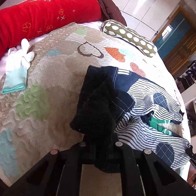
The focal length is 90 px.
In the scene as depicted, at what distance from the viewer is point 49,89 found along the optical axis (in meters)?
0.19

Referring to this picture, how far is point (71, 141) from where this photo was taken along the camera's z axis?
152 millimetres

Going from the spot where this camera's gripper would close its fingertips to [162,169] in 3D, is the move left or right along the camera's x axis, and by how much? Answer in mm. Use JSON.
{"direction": "right", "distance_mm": 43}

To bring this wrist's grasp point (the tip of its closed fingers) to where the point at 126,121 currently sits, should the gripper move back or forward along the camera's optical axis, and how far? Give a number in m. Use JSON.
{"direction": "forward", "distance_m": 0.064}

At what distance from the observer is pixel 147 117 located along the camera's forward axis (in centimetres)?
21.1

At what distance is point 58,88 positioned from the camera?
0.20 m

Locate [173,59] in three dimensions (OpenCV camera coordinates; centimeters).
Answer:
(226.7, -120.2, 194.6)

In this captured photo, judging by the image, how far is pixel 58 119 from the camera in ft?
0.54

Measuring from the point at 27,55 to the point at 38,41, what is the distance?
0.15 meters

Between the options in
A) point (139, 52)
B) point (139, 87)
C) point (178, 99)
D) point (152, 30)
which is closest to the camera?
point (139, 87)

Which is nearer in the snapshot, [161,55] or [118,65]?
[118,65]

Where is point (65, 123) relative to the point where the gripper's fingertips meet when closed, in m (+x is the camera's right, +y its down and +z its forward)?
(-0.067, 0.009, 0.037)

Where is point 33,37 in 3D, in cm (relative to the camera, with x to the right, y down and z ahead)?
(-26.6, -25.2, 25.2)

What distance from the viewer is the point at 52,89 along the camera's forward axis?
18.9 cm

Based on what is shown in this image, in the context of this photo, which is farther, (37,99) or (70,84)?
(70,84)

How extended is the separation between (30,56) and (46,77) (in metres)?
0.09

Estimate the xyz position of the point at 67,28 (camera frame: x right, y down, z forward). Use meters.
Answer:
(-0.168, -0.377, 0.376)

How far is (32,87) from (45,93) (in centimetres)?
3.8

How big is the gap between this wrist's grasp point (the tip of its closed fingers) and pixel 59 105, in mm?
100

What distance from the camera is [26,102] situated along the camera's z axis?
0.15m

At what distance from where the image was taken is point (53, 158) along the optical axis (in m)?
0.06

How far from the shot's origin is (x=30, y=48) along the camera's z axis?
0.23 m

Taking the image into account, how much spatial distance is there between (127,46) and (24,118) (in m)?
0.57

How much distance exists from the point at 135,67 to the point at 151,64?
0.681 ft

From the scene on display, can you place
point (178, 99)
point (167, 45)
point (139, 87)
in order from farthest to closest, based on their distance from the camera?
1. point (167, 45)
2. point (178, 99)
3. point (139, 87)

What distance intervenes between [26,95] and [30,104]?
0.090ft
